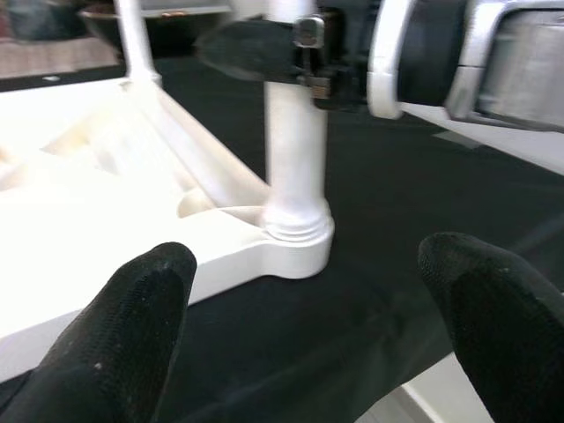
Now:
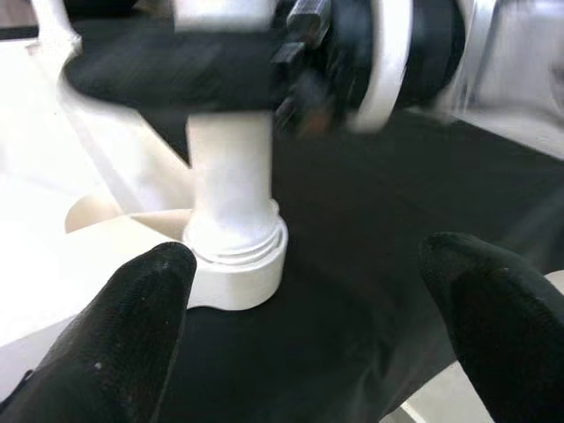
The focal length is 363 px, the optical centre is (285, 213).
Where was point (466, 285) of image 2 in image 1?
on the gripper
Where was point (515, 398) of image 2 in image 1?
on the gripper
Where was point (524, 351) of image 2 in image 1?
on the gripper
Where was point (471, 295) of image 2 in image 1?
on the gripper
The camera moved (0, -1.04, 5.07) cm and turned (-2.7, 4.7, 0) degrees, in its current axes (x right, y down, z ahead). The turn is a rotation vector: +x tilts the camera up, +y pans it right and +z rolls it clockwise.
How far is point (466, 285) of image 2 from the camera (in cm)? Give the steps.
Match in image 1: it moves with the camera, so can't triangulate
Depth by eye ≈ 7.8 cm
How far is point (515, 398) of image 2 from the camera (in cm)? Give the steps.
Match in image 1: it moves with the camera, so can't triangulate
Depth by eye ≈ 6.7 cm
